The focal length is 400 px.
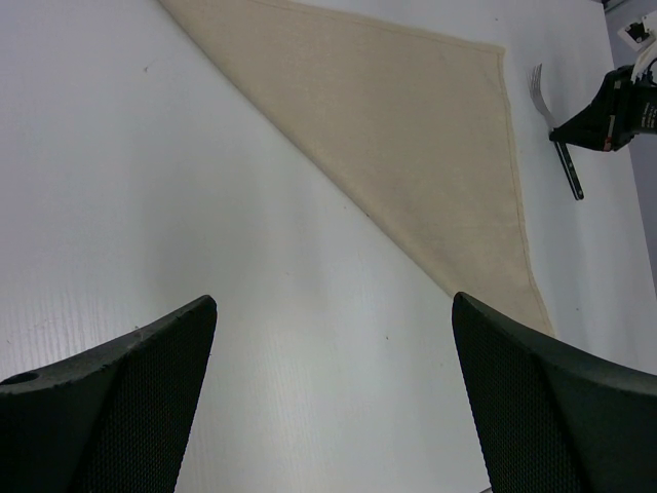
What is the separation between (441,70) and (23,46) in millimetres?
448

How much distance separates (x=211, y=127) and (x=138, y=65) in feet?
0.272

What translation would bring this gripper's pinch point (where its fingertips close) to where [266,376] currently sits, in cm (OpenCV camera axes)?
(-6.3, 10.3, 23.2)

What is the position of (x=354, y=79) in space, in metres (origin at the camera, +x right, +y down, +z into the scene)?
(0.023, -0.195, 0.462)

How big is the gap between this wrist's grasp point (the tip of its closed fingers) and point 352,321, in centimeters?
28.5

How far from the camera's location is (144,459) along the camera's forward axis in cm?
9.4

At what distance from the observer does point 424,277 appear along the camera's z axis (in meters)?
0.474

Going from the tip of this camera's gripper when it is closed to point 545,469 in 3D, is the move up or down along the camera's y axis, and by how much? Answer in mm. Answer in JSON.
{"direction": "down", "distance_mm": 27}

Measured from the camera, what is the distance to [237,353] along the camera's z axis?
1.222ft

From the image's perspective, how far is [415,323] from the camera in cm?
46.2

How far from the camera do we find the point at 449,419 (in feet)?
1.533

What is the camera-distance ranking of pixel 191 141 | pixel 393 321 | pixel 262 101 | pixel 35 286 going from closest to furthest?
pixel 35 286 < pixel 191 141 < pixel 262 101 < pixel 393 321

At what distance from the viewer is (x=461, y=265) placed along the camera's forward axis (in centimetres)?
50.1

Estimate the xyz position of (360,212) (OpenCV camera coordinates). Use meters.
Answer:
(0.029, -0.040, 0.446)

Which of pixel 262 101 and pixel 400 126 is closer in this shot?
pixel 262 101

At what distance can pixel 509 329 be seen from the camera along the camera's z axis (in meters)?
0.106

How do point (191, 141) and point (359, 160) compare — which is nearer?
point (191, 141)

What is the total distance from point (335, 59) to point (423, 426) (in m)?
0.427

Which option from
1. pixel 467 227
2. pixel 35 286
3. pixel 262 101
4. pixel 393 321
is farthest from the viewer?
pixel 467 227

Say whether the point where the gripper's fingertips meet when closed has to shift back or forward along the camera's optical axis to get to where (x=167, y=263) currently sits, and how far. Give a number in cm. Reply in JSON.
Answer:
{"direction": "forward", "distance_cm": 20.6}

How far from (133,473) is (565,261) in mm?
633

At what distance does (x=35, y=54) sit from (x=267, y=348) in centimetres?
32.0

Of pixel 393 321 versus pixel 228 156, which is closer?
pixel 228 156

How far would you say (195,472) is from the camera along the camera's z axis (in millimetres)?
345

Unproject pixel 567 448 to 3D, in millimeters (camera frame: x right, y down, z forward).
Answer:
(43, 37, 74)

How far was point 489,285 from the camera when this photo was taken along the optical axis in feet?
1.700

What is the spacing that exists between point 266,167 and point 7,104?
0.702 ft
